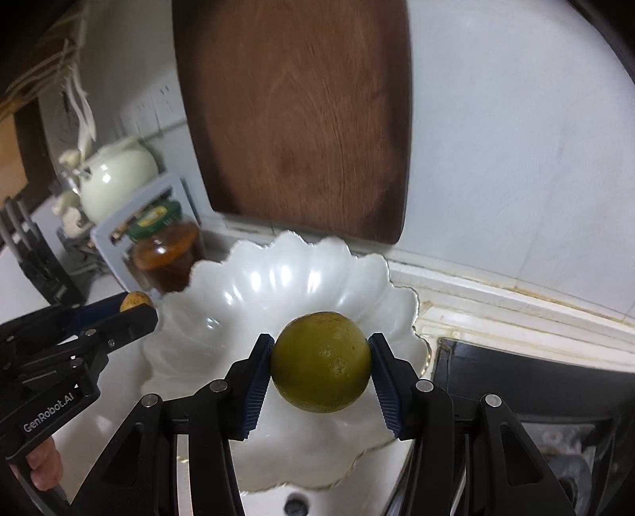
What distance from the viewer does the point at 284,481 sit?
158 millimetres

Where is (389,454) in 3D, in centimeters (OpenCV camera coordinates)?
(6.1, 16.5, 17.1)

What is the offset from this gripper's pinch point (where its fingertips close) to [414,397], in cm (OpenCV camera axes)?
(3.0, 0.6, -5.9)

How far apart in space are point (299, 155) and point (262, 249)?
0.136m

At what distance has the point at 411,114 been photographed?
0.150 metres

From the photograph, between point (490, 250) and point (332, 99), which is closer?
point (332, 99)

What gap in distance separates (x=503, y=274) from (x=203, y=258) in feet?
1.251

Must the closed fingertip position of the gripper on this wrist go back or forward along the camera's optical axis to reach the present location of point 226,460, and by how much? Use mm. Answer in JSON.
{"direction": "back", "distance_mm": 84}

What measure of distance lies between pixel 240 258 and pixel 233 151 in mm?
134

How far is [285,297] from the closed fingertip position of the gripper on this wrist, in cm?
18.3

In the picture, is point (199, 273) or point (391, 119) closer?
point (391, 119)

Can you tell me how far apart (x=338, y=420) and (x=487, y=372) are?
0.552 feet

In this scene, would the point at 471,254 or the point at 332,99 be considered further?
the point at 471,254

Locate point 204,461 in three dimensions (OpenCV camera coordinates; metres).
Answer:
(-0.029, 0.047, 0.042)

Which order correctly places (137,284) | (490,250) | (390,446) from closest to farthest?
(390,446) → (490,250) → (137,284)

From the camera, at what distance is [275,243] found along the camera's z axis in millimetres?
308

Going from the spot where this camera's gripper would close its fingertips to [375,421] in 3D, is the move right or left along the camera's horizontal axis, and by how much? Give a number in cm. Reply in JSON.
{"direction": "right", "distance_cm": 4.2}

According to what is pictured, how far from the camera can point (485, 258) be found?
22.9 centimetres

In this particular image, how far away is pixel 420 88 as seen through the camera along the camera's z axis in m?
0.150

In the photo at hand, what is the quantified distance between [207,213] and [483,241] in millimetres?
420

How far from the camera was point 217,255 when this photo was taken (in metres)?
0.406

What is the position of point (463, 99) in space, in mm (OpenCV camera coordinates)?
(118, -144, 138)

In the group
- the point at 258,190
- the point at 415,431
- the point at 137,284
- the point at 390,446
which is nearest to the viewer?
the point at 415,431

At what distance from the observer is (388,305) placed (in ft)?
0.803

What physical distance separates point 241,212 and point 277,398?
231 millimetres

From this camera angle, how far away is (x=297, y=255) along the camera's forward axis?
0.308m

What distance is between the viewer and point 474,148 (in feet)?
0.538
